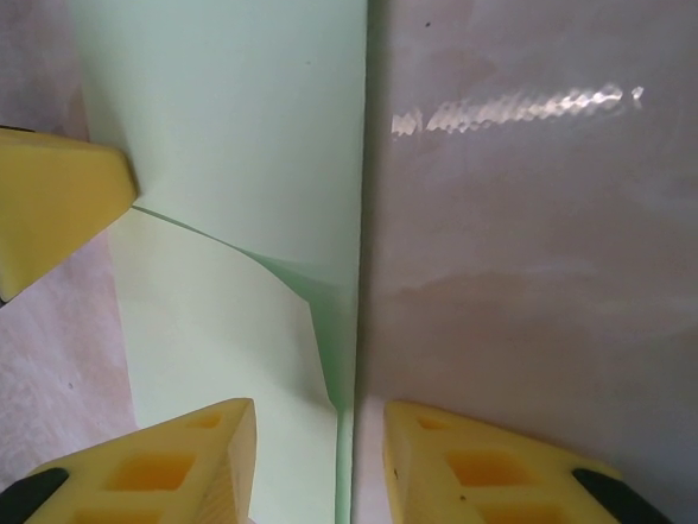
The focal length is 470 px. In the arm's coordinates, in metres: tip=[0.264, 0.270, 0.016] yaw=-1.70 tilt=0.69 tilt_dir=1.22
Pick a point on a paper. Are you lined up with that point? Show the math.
Paper: pixel (216, 330)
Spot straight below the gripper: (344, 401)
Error right in the picture ≈ -0.040 m
Error up in the picture ≈ 0.004 m
Picture right, in the arm's axes = (cos(yaw), sin(yaw)) = (cos(-1.70), sin(-1.70)) = (-0.129, -0.992)
Picture up, in the arm's axes = (-sin(yaw), cos(yaw)) = (0.992, -0.129)
Move = error right × picture right + error up × picture up = -0.040 × (-0.129, -0.992) + 0.004 × (0.992, -0.129) = (0.009, 0.039) m
Goal = tip + move = (0.264, 0.270) + (0.009, 0.039) = (0.273, 0.309) m
Length of the move = √(0.009² + 0.039²) = 0.040 m
Lined up (within 0.02 m)? 0.040 ≥ 0.02, so no
